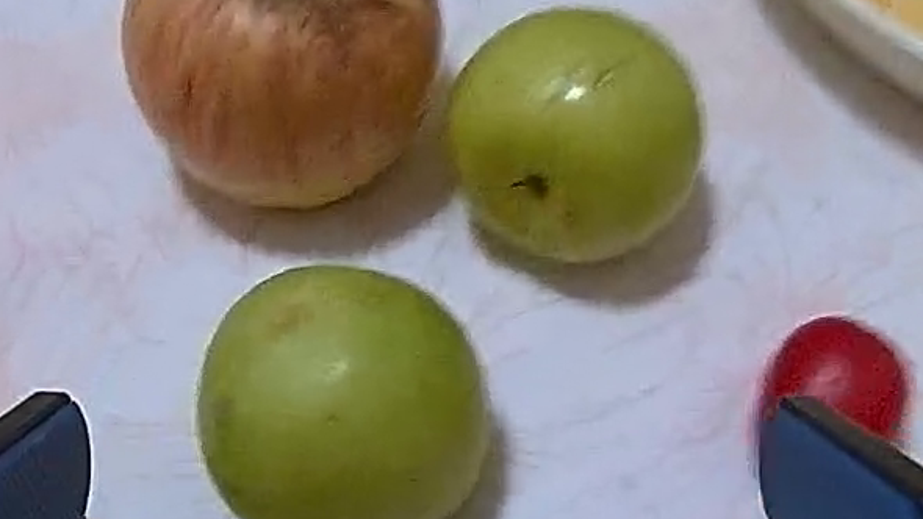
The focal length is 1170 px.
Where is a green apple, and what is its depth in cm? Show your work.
Pixel: (343, 400)
Endpoints: (197, 413), (487, 413)
Span in pixels = 487 − 197 = 290 px
Actual span ≈ 5.0 cm
Depth = focal length × actual span / span in pixels = 1170 × 5.0 / 290 = 20.2 cm
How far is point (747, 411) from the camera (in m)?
0.226
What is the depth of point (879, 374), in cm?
20.3
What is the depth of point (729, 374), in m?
0.232
